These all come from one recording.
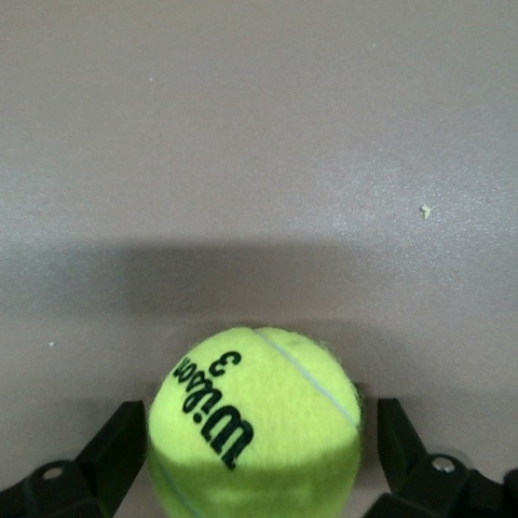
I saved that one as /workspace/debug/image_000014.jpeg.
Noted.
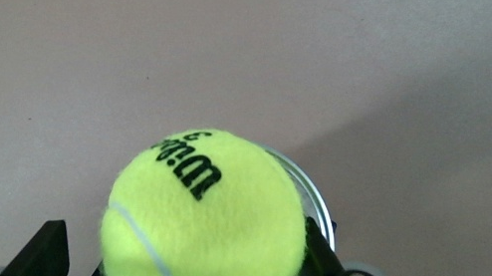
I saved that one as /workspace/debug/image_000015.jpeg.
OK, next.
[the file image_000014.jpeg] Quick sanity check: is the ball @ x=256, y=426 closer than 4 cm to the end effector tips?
no
